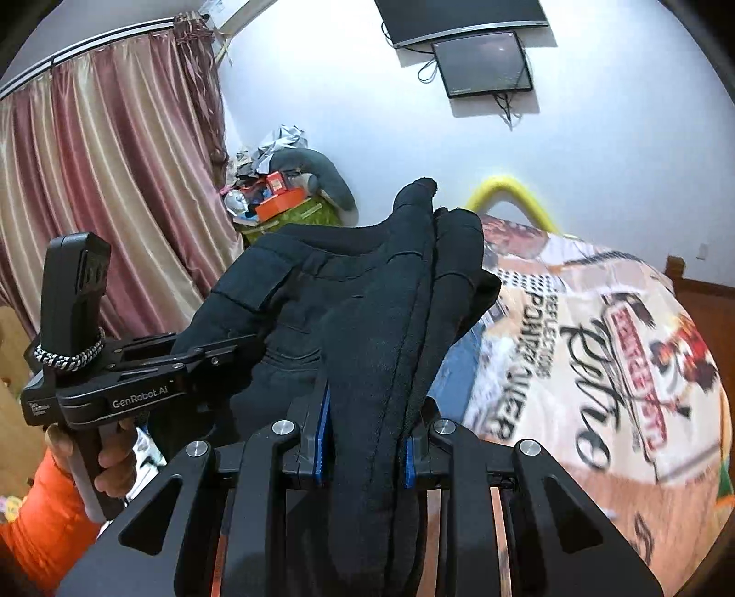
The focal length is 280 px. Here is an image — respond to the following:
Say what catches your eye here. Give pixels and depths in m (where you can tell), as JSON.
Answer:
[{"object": "patterned cover", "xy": [597, 348], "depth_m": 0.325}, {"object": "curtain", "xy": [115, 183]}, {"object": "pants", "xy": [377, 294]}]

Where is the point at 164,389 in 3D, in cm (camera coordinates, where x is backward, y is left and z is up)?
(-12.0, 10.5, -4.5)

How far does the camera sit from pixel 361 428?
0.083 meters

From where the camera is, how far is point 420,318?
4.07 inches

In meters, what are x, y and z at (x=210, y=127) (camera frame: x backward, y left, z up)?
(-1.441, 1.015, 1.203)

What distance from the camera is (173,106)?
115.3cm

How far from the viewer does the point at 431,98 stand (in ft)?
3.374

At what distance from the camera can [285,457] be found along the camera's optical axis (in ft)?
0.230

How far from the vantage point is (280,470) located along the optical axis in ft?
0.211

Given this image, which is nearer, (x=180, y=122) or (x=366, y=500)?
(x=366, y=500)

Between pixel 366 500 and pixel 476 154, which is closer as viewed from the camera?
pixel 366 500

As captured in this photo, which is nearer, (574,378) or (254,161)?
(574,378)

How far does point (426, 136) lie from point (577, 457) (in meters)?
1.373

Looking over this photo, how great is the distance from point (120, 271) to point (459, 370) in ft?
5.178

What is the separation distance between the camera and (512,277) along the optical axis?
19.46 inches

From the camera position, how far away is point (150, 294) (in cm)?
122.2

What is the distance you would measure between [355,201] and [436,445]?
5.497ft

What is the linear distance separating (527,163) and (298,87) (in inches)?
51.25
